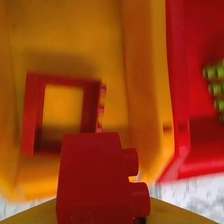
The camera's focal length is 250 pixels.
Distance (the red brick seen at [96, 176], the spot at pixel [9, 87]) (cm): 15.0
measured depth of the red brick seen at [96, 176] (cm): 6.8
more remote of the spot at pixel [104, 138] and the spot at pixel [180, 167]: spot at pixel [180, 167]
nearer to lens (the spot at pixel [9, 87] / the spot at pixel [116, 46]): spot at pixel [9, 87]
the spot at pixel [42, 40] depth from viewpoint (cm): 21.5
the spot at pixel [31, 120] or the spot at pixel [206, 175] in front: spot at pixel [31, 120]
Distance (the spot at pixel [42, 40], the spot at pixel [104, 138]) (cm): 15.9
